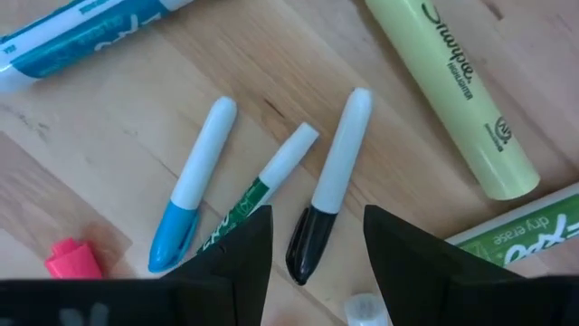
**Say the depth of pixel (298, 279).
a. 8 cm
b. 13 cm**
b

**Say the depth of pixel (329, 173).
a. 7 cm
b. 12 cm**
b

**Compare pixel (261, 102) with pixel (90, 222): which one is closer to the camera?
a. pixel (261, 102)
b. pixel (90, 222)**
a

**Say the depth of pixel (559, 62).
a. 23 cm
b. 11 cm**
b

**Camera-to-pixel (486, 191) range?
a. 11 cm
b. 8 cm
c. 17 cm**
a

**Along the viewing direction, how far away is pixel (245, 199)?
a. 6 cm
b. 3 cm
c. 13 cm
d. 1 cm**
c

